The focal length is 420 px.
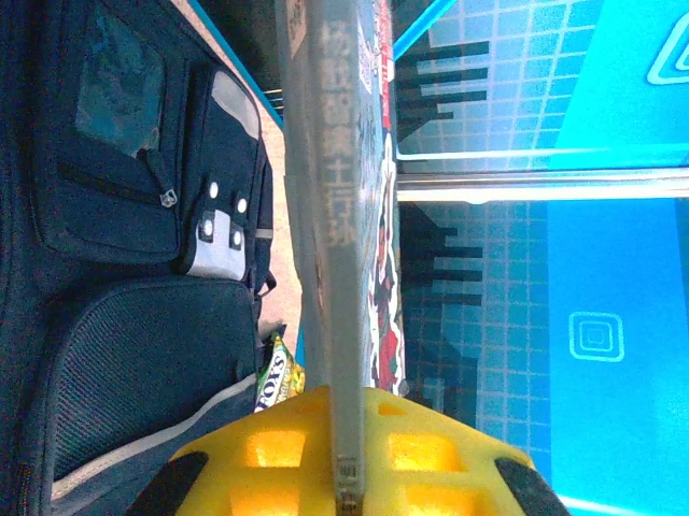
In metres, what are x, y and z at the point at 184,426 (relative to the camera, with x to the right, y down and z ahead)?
(-0.115, 0.122, 0.300)

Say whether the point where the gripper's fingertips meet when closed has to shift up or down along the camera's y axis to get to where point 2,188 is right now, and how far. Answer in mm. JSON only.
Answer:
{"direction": "up", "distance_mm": 66}

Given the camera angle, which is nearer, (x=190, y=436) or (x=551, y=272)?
(x=190, y=436)

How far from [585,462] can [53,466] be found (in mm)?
671

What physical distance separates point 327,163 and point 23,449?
0.232 meters

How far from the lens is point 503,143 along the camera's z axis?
0.660m

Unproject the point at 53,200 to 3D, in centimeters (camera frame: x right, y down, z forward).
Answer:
(-15.0, -2.9, 21.4)

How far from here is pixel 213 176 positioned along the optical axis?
36.7cm

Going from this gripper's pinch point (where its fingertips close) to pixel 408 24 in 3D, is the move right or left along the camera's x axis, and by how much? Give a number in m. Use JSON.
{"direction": "right", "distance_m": 0.070}

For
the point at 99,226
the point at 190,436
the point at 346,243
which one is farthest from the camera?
the point at 190,436

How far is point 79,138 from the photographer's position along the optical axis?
0.229m

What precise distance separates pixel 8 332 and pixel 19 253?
1.49 inches

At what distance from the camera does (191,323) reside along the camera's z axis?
12.78 inches

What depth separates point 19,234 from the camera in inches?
7.83

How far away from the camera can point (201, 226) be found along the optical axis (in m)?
0.351

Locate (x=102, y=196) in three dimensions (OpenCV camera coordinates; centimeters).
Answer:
(-14.3, -3.6, 24.6)

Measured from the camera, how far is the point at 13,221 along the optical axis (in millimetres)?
196

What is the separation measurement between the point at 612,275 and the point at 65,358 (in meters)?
0.738

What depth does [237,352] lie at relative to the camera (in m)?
0.397

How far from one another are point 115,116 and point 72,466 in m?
0.199

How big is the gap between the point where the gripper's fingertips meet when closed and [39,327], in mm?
194

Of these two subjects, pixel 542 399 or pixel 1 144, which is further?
pixel 542 399

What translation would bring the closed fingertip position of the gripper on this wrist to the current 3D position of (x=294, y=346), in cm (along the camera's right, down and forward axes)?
(-8.5, 11.5, 60.7)

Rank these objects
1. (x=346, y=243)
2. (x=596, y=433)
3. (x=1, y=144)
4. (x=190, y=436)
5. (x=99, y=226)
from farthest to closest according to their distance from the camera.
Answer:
(x=596, y=433) > (x=190, y=436) > (x=99, y=226) > (x=1, y=144) > (x=346, y=243)

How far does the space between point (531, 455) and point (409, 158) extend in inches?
20.40

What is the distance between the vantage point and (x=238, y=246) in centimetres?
42.3

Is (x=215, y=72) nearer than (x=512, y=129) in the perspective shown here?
Yes
